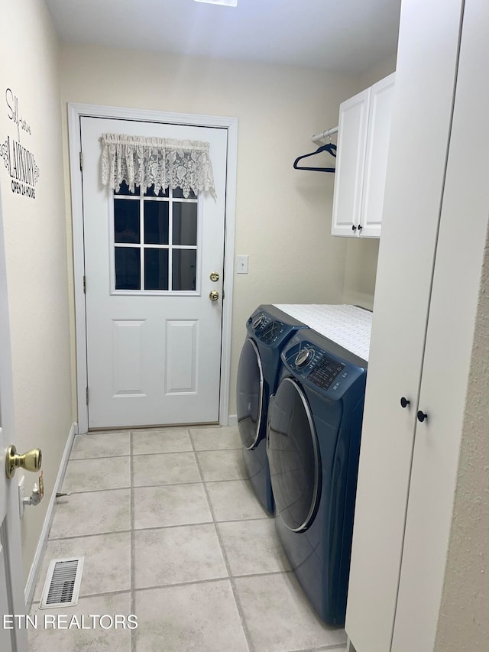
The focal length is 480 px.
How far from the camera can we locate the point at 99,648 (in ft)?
5.13

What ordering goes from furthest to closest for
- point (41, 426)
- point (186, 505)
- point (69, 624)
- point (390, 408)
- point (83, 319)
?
point (83, 319), point (186, 505), point (41, 426), point (69, 624), point (390, 408)

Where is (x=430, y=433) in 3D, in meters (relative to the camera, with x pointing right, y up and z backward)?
(0.42, -0.24, -1.08)

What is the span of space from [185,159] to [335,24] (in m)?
1.10

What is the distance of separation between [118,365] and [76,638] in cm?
175

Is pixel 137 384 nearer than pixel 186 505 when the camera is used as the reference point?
No

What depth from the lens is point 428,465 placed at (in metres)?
1.09

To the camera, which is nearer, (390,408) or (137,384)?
(390,408)

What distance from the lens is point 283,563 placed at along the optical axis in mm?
2004

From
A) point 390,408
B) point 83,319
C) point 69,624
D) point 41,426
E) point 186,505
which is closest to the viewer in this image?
point 390,408

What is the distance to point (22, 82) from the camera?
1.77m

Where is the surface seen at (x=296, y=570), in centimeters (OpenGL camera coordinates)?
(20, -93, -183)

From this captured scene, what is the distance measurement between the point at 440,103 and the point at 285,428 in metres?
1.21

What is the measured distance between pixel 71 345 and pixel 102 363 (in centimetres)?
22

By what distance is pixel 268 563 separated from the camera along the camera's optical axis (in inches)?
78.7

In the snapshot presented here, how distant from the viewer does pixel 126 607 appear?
68.2 inches

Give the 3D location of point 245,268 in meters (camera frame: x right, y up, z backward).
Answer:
(0.01, 0.38, -3.17)

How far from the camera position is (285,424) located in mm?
1831

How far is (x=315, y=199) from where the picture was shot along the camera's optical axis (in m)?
3.20

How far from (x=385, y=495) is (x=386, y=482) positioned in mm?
36

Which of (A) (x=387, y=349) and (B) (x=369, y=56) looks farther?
(B) (x=369, y=56)

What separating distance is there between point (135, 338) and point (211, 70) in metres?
1.71

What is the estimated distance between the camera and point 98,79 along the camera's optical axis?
110 inches
